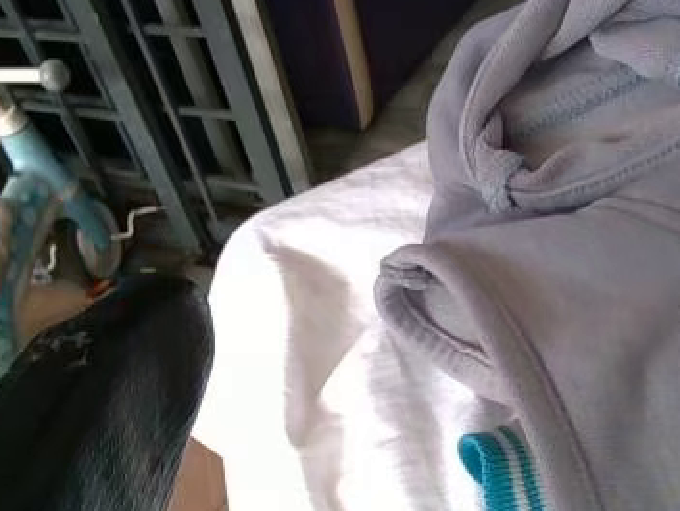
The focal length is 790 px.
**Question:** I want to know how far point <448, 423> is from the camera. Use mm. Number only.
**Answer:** 226

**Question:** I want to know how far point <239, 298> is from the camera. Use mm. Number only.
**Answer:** 357

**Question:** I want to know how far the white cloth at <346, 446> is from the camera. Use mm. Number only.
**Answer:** 251

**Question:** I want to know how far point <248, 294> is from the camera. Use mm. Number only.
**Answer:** 349

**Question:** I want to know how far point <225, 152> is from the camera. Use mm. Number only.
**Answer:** 1184

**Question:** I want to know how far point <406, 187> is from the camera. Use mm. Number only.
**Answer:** 340

